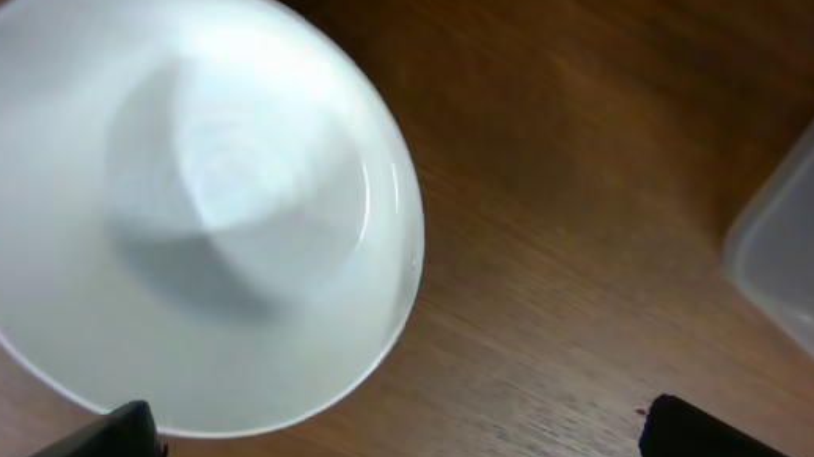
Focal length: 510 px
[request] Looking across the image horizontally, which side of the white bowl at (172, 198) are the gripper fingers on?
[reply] right
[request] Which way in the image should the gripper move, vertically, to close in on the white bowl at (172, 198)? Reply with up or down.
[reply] up
